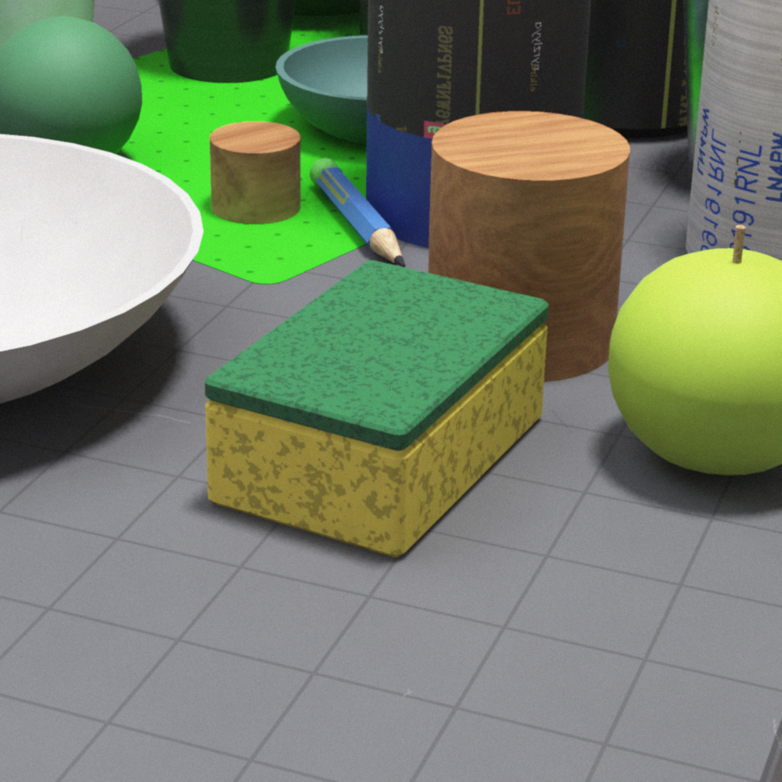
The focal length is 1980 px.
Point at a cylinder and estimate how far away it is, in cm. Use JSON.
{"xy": [255, 172], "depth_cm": 69.1}
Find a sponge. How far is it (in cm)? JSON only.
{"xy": [375, 405], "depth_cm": 50.0}
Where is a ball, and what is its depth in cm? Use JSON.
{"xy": [69, 84], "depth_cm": 70.6}
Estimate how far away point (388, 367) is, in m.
0.52
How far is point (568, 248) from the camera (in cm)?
57.7
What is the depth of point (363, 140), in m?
0.76
